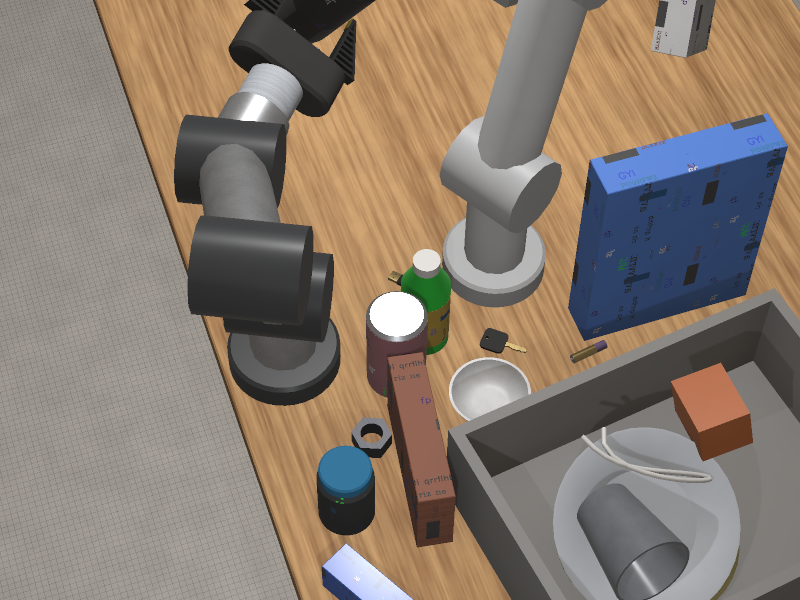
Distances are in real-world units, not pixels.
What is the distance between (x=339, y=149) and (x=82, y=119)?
41.60 inches

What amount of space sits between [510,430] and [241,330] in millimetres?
304

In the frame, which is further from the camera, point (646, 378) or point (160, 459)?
point (160, 459)

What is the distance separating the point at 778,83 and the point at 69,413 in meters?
1.208

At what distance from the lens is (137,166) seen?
10.013 feet

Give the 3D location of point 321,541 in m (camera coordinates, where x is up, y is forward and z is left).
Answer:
(-0.255, 1.869, 0.083)

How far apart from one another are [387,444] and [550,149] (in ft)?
1.556

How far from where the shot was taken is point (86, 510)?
266.3 cm

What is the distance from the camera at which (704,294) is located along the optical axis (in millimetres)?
2026

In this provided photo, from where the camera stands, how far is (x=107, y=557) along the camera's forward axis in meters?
2.617

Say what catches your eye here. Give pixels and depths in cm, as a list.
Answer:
- box [673, 225]: 188.9 cm

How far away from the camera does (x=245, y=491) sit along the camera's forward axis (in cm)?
268.3

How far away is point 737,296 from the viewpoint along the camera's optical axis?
6.739 ft

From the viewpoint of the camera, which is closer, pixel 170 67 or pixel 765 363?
pixel 765 363

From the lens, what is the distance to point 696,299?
2028 millimetres

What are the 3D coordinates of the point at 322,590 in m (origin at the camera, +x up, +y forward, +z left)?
(-0.301, 1.836, 0.080)

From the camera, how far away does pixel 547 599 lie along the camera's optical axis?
5.619ft

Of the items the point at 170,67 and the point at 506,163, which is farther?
the point at 170,67
